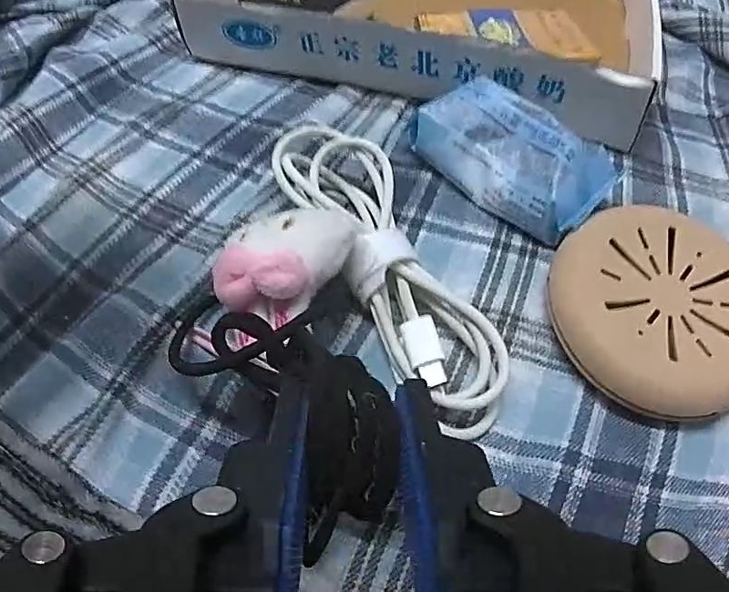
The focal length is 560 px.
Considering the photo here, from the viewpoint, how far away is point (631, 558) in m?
0.07

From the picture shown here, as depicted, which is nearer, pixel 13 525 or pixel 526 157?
pixel 13 525

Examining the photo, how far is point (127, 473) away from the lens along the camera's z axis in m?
0.15

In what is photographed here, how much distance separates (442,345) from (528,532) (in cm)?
10.3

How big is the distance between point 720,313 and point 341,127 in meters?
0.17

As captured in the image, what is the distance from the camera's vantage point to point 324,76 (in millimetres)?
259

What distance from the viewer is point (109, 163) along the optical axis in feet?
0.76

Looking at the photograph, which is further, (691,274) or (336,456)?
(691,274)

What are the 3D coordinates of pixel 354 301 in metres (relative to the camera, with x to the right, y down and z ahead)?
(-0.003, 0.002, 0.182)

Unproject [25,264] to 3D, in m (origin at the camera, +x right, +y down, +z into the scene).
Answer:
(-0.135, -0.010, 0.194)

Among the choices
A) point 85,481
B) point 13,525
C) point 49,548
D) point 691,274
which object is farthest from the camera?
point 691,274

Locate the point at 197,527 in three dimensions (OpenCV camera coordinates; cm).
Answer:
(-2.3, 3.3, 7.2)

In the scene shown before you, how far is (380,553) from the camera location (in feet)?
0.44

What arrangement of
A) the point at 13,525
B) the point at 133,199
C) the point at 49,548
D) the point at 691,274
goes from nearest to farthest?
the point at 49,548
the point at 13,525
the point at 691,274
the point at 133,199

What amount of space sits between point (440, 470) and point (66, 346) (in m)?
0.14

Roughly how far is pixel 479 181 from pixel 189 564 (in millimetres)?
172

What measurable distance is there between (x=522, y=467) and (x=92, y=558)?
116mm

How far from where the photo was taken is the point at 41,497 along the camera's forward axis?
0.391 feet

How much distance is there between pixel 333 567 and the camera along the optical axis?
0.13m

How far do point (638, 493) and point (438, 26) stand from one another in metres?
0.23

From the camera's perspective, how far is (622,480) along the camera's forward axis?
0.467ft

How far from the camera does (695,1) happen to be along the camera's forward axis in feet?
1.12

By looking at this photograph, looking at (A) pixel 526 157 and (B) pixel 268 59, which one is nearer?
(A) pixel 526 157
